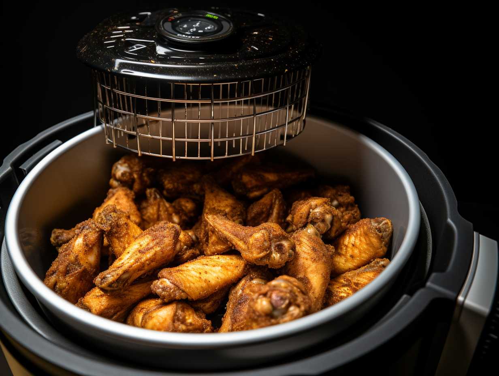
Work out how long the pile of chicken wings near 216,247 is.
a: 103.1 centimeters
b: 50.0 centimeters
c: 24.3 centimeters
c: 24.3 centimeters
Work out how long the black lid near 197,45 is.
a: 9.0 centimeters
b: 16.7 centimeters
b: 16.7 centimeters
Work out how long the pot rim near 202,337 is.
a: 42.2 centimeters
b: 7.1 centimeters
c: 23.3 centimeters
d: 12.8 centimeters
c: 23.3 centimeters
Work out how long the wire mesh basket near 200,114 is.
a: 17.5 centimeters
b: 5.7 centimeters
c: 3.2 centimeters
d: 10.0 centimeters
a: 17.5 centimeters
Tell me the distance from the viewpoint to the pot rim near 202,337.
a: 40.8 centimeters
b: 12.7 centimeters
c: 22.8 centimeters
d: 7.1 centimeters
a: 40.8 centimeters
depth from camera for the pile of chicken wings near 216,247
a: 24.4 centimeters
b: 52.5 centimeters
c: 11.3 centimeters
b: 52.5 centimeters
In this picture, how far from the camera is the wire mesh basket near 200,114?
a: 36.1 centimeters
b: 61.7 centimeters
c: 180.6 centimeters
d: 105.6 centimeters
b: 61.7 centimeters
